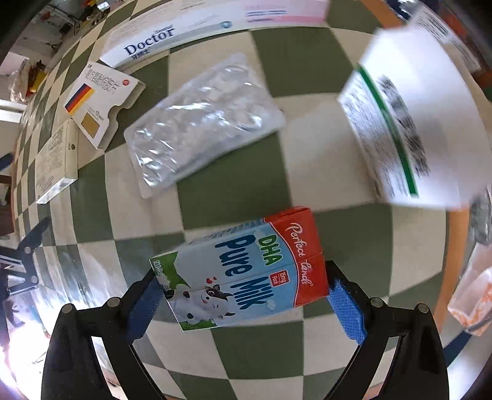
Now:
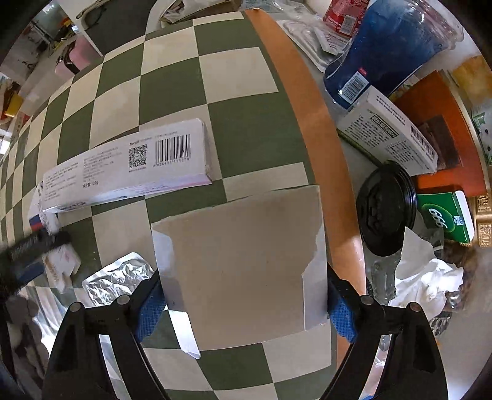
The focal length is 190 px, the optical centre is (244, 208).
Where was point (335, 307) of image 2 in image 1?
on the gripper
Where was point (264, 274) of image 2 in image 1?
out of view
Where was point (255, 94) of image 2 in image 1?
out of view
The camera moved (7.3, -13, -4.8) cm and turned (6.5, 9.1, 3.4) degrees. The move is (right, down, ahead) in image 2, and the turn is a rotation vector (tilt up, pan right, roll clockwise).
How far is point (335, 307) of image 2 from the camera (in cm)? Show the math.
In image 1: it moves with the camera, so can't triangulate
Estimated depth ≈ 7.4 cm
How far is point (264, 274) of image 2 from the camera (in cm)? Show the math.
In image 1: out of view, so can't triangulate
Estimated depth ≈ 7.8 cm
